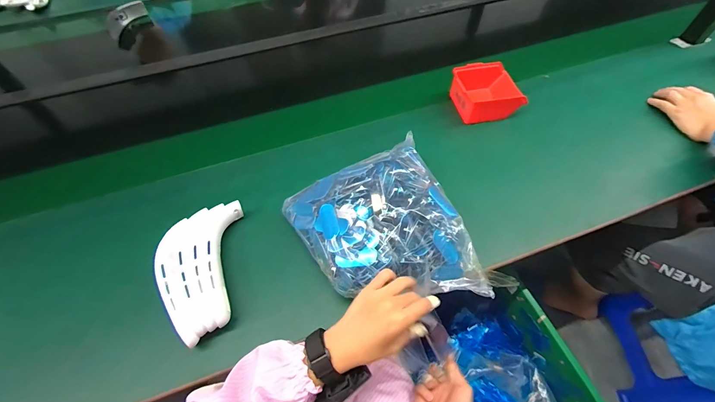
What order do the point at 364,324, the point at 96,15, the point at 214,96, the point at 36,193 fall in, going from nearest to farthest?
the point at 364,324
the point at 36,193
the point at 96,15
the point at 214,96

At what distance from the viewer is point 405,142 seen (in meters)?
0.57

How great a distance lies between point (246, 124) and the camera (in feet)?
2.25

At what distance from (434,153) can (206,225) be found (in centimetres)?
49.2

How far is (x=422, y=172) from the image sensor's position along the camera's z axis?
50.9 centimetres

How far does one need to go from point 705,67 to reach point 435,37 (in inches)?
45.74

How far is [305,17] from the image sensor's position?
1.45 m

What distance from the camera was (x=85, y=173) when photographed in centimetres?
62.9

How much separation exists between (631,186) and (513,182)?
200 mm

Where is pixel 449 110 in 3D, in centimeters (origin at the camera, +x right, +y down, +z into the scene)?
(20.7, -20.5, 69.5)

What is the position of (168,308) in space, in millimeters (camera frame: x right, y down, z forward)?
(-262, 149, 429)

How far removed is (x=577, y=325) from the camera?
3.655ft

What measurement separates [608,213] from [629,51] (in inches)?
21.46

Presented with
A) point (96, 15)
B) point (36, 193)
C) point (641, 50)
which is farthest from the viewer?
point (96, 15)

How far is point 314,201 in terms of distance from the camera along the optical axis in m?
0.48

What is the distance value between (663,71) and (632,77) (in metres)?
0.10

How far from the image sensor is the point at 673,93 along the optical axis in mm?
666

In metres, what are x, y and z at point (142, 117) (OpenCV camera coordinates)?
(-0.952, -0.369, 1.369)

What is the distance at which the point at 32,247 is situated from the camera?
20.82 inches

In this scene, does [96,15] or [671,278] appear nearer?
[671,278]

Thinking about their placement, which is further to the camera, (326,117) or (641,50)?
(641,50)

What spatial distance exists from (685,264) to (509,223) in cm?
38.7
